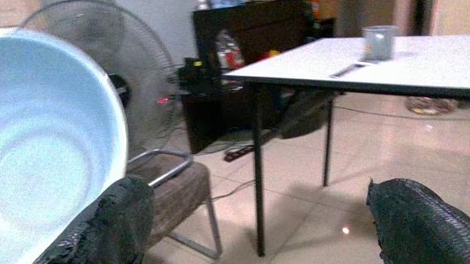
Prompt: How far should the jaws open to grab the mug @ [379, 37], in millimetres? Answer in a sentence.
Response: A grasp on the mug @ [379, 37] requires a jaw opening of about 69 millimeters.

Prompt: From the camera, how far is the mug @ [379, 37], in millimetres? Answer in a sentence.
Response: The estimated depth of the mug @ [379, 37] from the camera is 832 millimeters.

